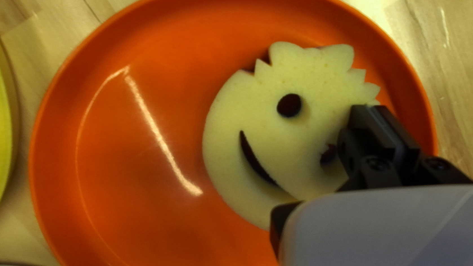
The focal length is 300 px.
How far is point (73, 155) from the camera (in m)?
0.195
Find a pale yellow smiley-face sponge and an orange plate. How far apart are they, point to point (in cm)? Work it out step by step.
Pale yellow smiley-face sponge: at (248, 111), depth: about 16.0 cm
Orange plate: at (163, 43), depth: about 18.0 cm
Offset across the image: about 6.6 cm
Depth offset = 18.0 - 16.0 = 2.0 cm
Straight-line distance = sqrt(offset across the image^2 + depth offset^2) = sqrt(6.6^2 + 2.0^2) = 6.9 cm
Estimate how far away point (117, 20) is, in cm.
15.1
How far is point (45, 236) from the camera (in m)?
0.188
